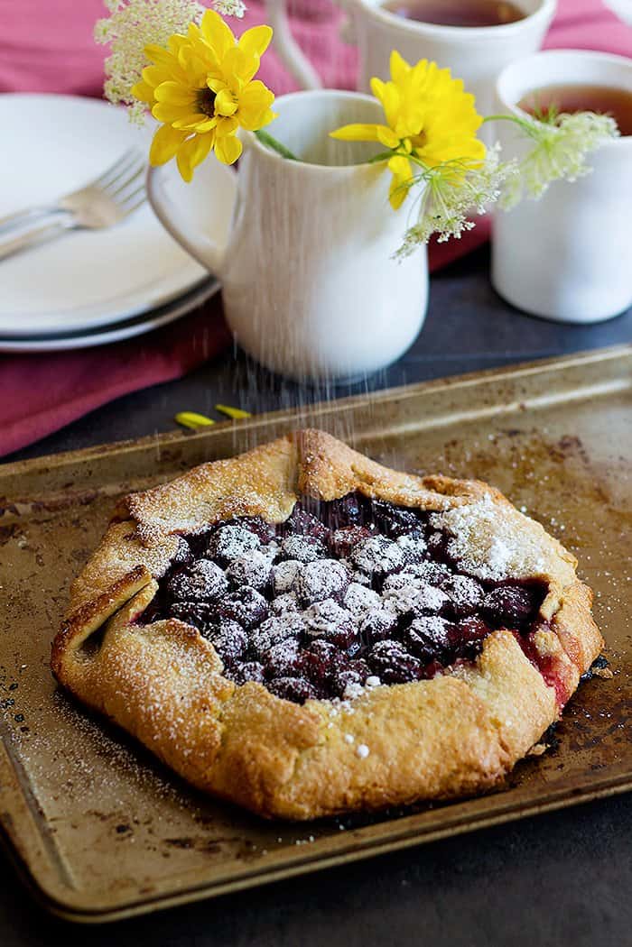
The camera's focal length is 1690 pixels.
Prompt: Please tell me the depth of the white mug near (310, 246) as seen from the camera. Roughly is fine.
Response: I'd say 95 centimeters.

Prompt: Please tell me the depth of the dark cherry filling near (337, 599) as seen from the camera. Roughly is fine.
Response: I'd say 81 centimeters.

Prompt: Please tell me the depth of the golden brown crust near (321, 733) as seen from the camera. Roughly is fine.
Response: I'd say 75 centimeters.

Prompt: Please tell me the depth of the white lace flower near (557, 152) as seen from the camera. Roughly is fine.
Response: I'd say 96 centimeters.

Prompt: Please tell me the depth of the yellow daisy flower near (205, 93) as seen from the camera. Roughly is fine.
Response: I'd say 84 centimeters.

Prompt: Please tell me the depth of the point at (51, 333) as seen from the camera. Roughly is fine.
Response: I'd say 101 centimeters.

